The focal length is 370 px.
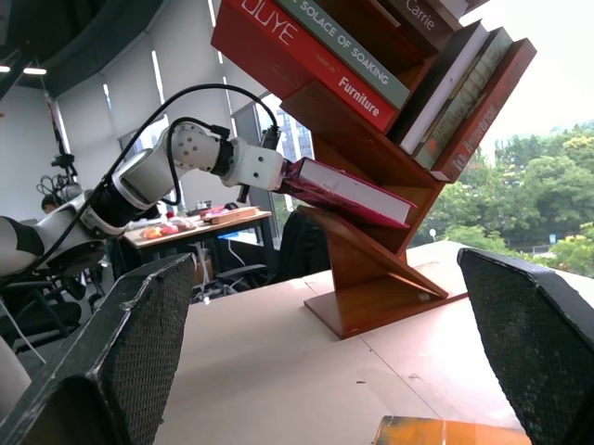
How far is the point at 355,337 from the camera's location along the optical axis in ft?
1.504

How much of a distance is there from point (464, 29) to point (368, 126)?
7.02 inches

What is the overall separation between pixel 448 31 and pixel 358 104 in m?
0.147

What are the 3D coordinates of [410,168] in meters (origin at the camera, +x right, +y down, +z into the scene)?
(0.147, -0.067, 0.449)

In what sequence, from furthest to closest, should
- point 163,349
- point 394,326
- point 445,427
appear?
point 394,326
point 445,427
point 163,349

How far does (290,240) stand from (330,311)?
0.636 meters

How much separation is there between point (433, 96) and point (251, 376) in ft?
1.300

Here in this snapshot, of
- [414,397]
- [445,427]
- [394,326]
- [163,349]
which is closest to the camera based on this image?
[163,349]

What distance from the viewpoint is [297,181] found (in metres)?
0.403

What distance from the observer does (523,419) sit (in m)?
0.074

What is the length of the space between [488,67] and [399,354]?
362mm

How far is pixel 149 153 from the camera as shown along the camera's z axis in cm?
41.9

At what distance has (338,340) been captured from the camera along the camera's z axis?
46.3 cm

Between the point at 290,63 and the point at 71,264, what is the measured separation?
35.7 cm

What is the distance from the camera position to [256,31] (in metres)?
0.399

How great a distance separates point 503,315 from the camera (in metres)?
0.080

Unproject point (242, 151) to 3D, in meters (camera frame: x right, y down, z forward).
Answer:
(-0.054, -0.080, 0.410)

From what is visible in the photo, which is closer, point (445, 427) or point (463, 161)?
point (445, 427)

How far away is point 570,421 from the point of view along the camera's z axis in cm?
6.1

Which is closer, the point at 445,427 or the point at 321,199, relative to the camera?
the point at 445,427

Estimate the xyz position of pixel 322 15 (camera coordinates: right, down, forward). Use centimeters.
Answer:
(3.5, -23.2, 40.3)

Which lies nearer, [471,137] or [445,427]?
[445,427]

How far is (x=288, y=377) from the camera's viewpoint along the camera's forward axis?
40.7 cm
